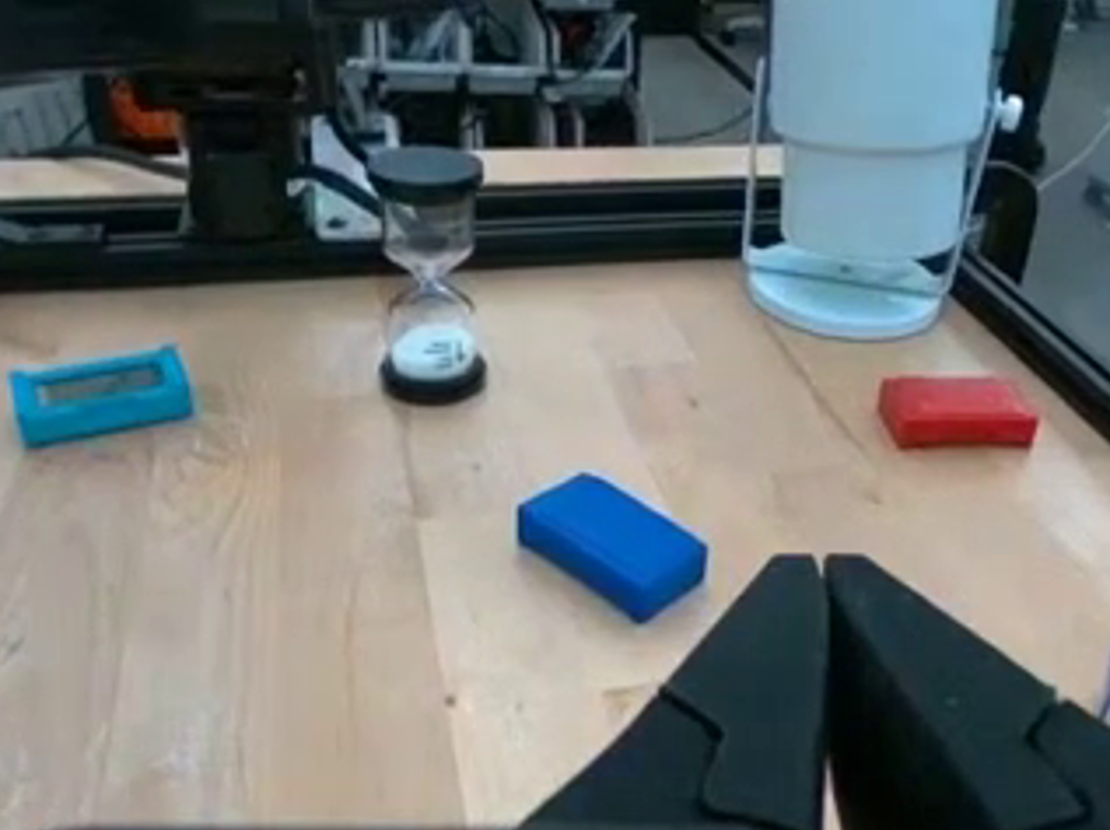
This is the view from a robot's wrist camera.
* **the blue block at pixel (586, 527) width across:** 3.6 centimeters
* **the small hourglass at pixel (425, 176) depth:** 44.9 centimeters
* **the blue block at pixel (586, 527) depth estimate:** 39.8 centimeters
